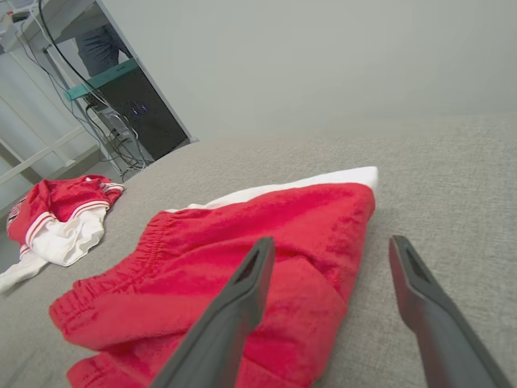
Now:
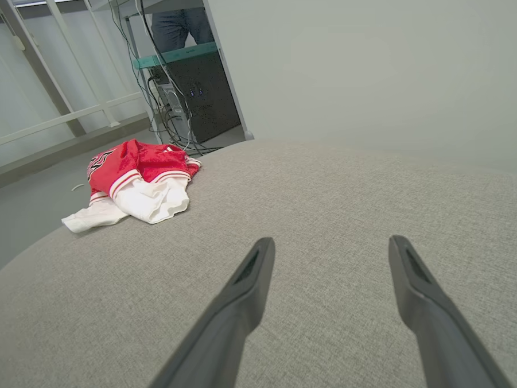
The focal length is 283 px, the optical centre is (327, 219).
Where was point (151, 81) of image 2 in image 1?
[89, 109]
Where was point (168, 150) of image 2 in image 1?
[86, 180]
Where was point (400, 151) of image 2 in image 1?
[344, 121]
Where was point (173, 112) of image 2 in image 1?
[121, 136]
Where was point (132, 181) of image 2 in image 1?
[44, 224]
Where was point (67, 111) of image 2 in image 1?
[17, 161]
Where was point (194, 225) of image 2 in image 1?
[106, 257]
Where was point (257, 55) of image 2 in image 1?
[176, 55]
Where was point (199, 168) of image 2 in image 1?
[121, 192]
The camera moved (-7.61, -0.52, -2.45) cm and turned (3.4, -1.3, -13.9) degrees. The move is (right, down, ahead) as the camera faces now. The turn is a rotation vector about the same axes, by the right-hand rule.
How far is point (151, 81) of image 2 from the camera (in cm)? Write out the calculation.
Same point in image 1: (89, 109)
Lens distortion: too large to triangulate
Estimated depth ≈ 144.0 cm
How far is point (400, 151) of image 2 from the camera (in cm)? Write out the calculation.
Same point in image 1: (344, 121)
Lens distortion: small
Without the rotation = (344, 121) rotated by (-3.4, 1.3, 13.9) degrees = (371, 147)
Parallax in x = 371 - 400 = -29 px
Pixels from centre = 371 - 327 = 44 px
Depth = (focal length · move right - pixels from centre · move ahead) / parallax = (283 · (-7.61) - 44 · (-2.45)) / (-29) = (-2153.63 - (-107.8)) / (-29) = -2045.83 / (-29) = 70.5 cm
